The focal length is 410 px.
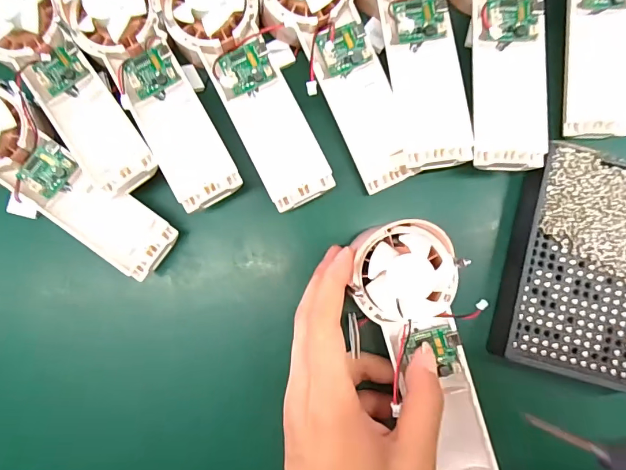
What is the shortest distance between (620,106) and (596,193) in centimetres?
6.1

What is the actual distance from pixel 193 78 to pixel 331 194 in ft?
0.431

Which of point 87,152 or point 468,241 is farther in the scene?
point 468,241

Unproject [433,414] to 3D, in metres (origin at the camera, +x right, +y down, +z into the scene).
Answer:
(0.062, 0.094, 0.227)

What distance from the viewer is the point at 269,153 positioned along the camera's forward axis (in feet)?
0.861

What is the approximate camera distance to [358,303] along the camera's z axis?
25.0 cm

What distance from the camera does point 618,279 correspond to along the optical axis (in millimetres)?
272

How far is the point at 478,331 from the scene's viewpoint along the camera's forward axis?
284 mm

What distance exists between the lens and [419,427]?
22.1cm

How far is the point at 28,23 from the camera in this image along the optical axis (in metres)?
0.250

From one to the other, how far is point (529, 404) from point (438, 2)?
0.268m

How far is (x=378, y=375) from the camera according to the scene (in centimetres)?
26.6

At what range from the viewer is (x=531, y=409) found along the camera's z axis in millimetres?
286

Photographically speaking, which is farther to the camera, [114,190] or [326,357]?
[114,190]

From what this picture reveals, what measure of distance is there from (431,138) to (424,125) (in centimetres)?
1.0

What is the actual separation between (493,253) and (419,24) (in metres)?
0.159

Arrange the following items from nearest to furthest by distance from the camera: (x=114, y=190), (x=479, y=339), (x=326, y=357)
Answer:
(x=326, y=357) → (x=114, y=190) → (x=479, y=339)

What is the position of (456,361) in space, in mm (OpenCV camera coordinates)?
(84, 74, 255)

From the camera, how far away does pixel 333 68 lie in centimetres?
26.4

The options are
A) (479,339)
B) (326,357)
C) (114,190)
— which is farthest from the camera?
(479,339)

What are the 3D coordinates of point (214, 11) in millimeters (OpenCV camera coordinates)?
(-62, -141, 245)

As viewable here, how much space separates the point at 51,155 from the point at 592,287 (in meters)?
0.358

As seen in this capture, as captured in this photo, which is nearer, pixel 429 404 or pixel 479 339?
pixel 429 404
